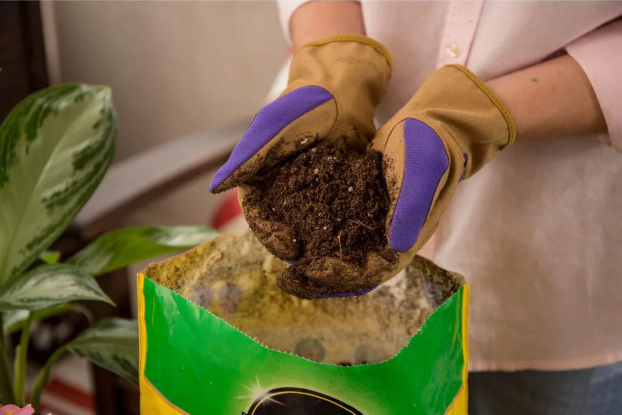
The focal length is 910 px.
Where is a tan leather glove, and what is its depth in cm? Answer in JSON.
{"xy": [421, 172], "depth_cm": 66.5}
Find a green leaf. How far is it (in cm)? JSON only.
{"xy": [137, 246], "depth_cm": 82.9}
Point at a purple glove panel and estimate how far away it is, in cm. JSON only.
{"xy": [417, 183], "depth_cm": 66.1}
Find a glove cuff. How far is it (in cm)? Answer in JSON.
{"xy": [355, 39], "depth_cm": 80.9}
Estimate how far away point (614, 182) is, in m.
0.820
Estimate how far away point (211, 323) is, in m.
0.664
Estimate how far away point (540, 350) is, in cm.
89.3
